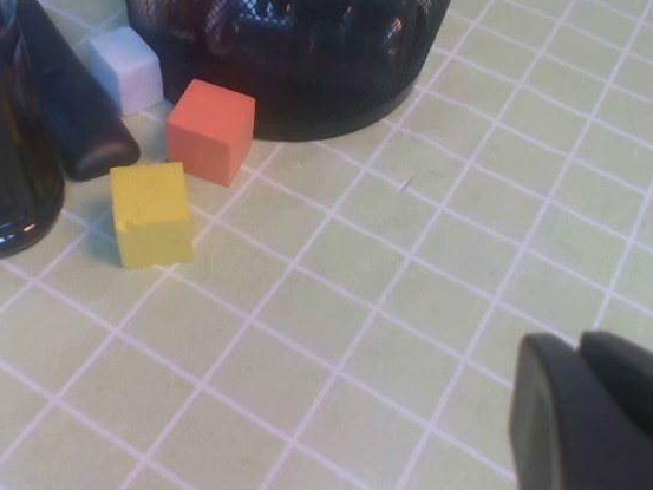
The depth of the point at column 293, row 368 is 0.336 meters.
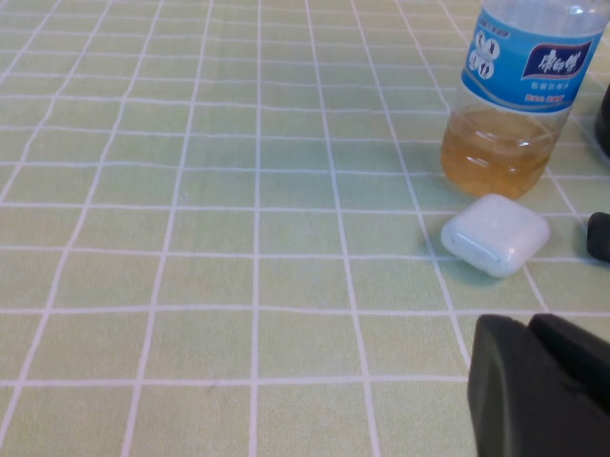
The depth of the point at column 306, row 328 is 0.267 meters.
